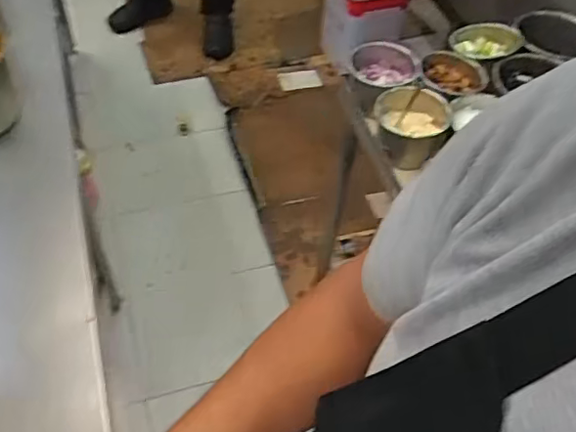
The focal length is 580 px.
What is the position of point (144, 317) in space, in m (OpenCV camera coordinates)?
(-0.403, 0.284, 1.637)

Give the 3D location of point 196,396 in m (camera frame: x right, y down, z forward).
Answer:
(-0.247, 0.485, 1.570)

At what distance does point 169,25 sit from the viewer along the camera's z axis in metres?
2.303

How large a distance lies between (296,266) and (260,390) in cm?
127.2

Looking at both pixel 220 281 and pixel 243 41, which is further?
pixel 243 41

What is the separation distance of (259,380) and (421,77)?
74.0 centimetres

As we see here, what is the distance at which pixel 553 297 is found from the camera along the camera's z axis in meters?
0.251

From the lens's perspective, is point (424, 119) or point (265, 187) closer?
point (424, 119)

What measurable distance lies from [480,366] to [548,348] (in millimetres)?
31

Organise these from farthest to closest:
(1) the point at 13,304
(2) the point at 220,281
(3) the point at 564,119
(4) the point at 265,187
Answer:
1. (4) the point at 265,187
2. (2) the point at 220,281
3. (1) the point at 13,304
4. (3) the point at 564,119

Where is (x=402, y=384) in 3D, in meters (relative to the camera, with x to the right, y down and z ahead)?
(0.056, 0.083, 0.287)

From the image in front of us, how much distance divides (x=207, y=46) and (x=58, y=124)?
1.484 metres

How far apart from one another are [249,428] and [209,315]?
1.296 metres

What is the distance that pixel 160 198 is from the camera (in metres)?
1.838

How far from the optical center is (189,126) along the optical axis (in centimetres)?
207.9

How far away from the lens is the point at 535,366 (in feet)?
0.848

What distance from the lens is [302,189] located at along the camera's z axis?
2.091 meters

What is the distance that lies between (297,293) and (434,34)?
142.0 cm

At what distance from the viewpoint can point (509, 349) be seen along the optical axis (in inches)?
10.31

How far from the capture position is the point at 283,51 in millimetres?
2361

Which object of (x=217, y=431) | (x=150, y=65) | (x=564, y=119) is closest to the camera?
(x=564, y=119)

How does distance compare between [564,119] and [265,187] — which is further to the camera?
[265,187]

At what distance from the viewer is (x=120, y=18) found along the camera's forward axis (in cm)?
224.5
